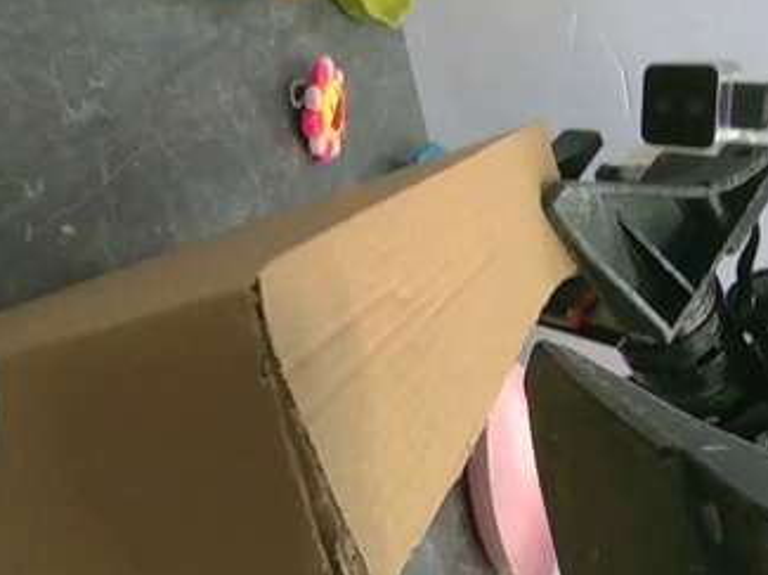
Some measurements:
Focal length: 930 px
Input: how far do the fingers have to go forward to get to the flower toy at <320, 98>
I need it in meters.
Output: 0.361 meters
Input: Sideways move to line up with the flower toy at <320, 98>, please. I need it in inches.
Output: Right: 1.4 inches
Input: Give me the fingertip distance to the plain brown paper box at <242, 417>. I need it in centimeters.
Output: 1.7 centimeters
